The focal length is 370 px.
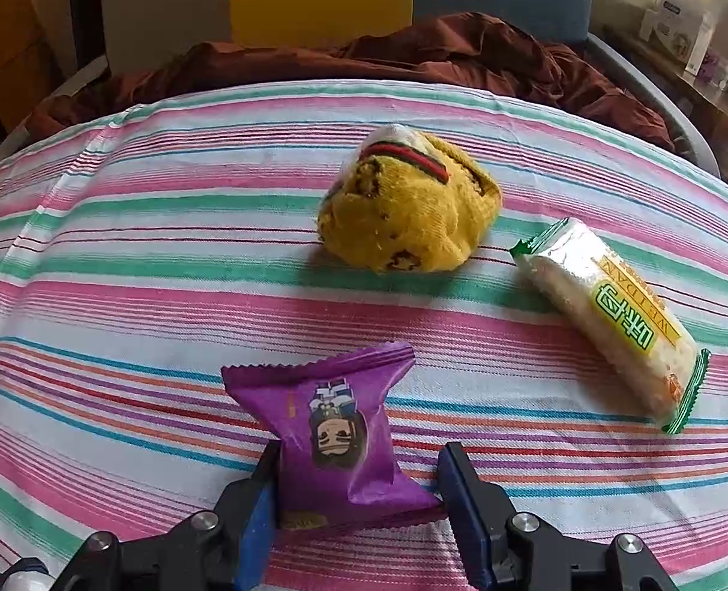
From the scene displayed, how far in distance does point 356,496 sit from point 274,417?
1.18 inches

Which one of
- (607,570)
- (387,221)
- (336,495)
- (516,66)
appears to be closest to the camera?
(607,570)

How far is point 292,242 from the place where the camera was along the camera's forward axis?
16.7cm

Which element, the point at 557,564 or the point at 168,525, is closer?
the point at 557,564

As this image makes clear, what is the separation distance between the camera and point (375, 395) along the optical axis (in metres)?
0.096

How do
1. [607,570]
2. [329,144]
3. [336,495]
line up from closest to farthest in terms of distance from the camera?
[607,570], [336,495], [329,144]

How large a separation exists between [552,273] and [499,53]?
37.9 centimetres

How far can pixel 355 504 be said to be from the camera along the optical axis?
8.2 cm

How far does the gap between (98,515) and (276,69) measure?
1.118 feet

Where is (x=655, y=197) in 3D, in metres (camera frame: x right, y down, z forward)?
(0.212, -0.083, 0.204)

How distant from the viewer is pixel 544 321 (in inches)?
5.69

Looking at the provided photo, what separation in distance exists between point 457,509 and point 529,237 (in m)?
0.136

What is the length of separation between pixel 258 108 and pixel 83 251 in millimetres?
157

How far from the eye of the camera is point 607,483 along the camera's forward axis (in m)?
0.105

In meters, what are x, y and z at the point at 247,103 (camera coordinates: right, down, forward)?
(-0.088, -0.153, 0.251)

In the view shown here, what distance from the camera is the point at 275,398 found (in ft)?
0.316

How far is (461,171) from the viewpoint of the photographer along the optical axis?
14.5 cm

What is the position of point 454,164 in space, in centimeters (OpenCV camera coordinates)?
(3.7, -5.5, 14.4)

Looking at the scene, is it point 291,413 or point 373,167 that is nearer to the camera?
point 291,413

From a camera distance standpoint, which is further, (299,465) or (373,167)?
(373,167)

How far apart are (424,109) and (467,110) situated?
0.032m

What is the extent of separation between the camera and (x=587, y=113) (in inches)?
14.67

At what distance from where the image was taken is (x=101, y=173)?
8.61 inches
